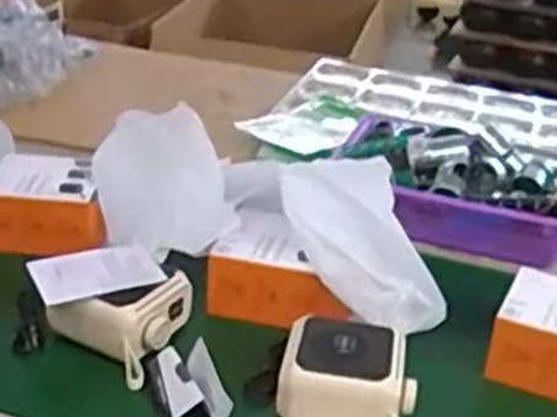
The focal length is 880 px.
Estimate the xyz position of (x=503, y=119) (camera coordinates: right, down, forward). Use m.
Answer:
(0.328, -0.130, 1.263)

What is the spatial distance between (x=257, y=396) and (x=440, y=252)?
0.296 m

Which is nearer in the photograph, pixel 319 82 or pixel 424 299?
pixel 424 299

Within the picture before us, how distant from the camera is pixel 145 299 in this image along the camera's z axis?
719 mm

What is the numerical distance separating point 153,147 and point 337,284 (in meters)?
0.231

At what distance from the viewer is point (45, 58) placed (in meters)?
1.253

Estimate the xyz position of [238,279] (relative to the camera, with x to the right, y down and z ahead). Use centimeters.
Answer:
(-3.5, 6.3, 78.5)

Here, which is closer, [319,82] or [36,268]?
[36,268]

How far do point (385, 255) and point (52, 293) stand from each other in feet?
0.909

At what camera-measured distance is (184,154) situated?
83.9 centimetres

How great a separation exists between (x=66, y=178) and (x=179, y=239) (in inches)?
6.07

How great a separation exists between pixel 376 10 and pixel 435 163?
48.62 inches

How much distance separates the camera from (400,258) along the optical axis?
29.50 inches

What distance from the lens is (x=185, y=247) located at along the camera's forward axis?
81.1 centimetres

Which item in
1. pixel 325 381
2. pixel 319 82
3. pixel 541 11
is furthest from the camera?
pixel 541 11

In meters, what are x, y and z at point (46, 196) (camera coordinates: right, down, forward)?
(-0.224, -0.011, 0.861)

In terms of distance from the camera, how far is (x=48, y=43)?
1.263 meters

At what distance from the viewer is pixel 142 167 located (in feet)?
2.794

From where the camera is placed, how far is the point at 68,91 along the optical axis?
49.52 inches

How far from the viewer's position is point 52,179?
0.882 metres

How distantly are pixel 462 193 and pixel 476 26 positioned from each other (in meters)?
1.750

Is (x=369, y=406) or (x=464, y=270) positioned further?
(x=464, y=270)

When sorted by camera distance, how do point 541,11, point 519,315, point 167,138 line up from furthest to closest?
point 541,11, point 167,138, point 519,315
